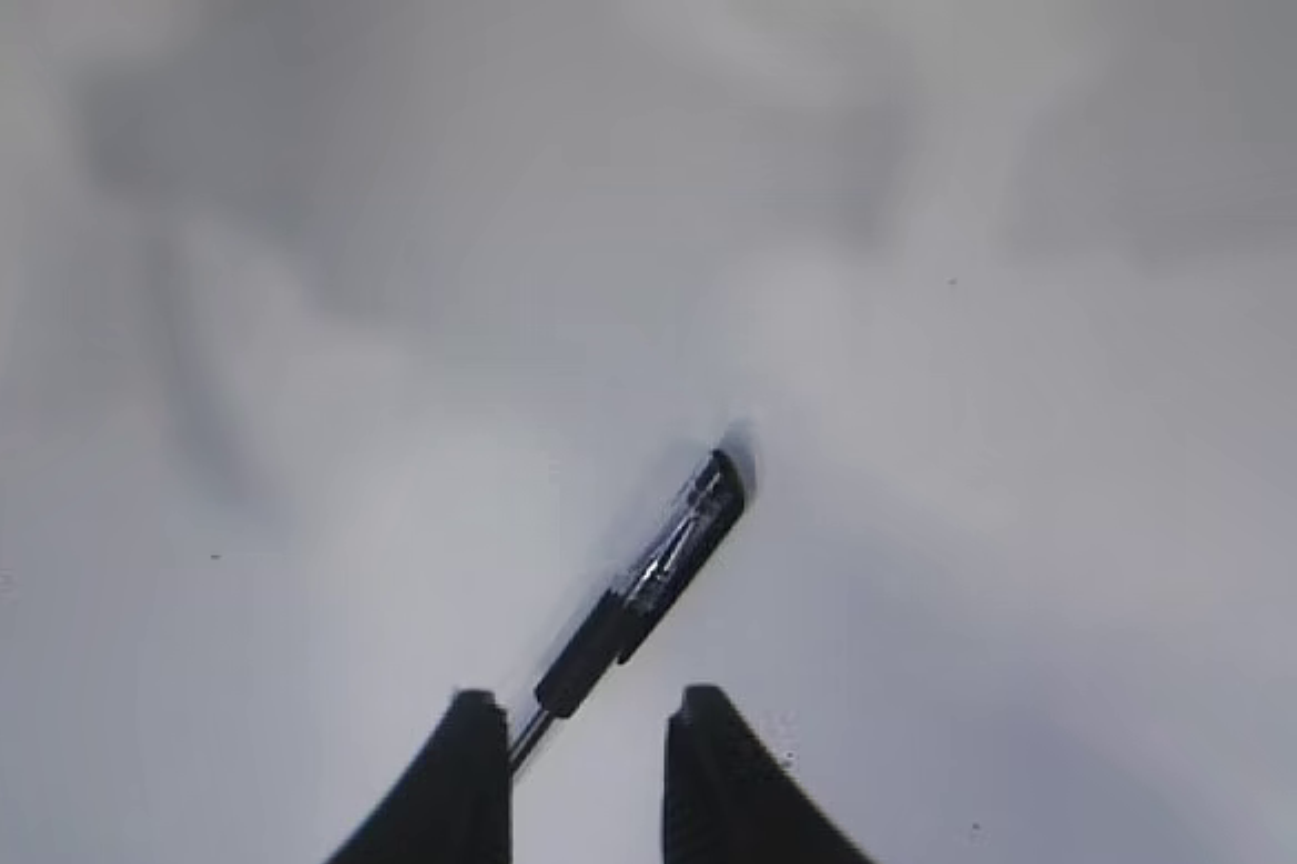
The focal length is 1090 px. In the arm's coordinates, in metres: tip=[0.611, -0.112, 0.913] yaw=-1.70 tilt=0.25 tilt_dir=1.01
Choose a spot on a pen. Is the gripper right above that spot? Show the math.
Pen: pixel (631, 603)
Spot straight below the gripper: (694, 443)
Offset right in the image ≈ -0.011 m
Offset up in the image ≈ -0.032 m
Image right, in the arm's axes = (cos(yaw), sin(yaw)) = (cos(-1.70), sin(-1.70)) = (-0.129, -0.992)
Image up, in the arm's axes = (-sin(yaw), cos(yaw)) = (0.992, -0.129)
Move = offset right × image right + offset up × image up = -0.011 × (-0.129, -0.992) + (-0.032) × (0.992, -0.129) = (-0.030, 0.015) m
Goal = tip + move = (0.611, -0.112) + (-0.030, 0.015) = (0.581, -0.097) m
Distance to move = √((-0.030)² + 0.015²) = 0.034 m
Lined up (within 0.02 m)? 0.034 ≥ 0.02, so no
